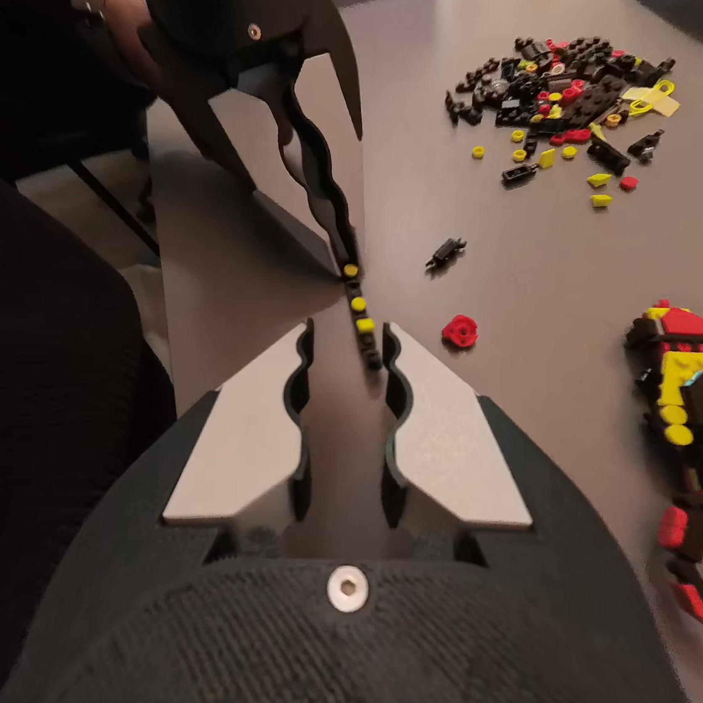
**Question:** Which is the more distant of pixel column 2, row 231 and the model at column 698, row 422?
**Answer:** pixel column 2, row 231

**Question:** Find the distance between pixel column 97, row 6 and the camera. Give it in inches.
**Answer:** 7.6

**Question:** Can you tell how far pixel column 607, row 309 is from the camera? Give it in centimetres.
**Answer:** 17.9

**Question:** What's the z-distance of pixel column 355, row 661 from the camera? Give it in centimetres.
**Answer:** 4.3

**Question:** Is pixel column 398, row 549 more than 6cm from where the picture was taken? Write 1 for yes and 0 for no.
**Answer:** 1

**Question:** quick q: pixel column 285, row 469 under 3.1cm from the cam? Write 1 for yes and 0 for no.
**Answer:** 0

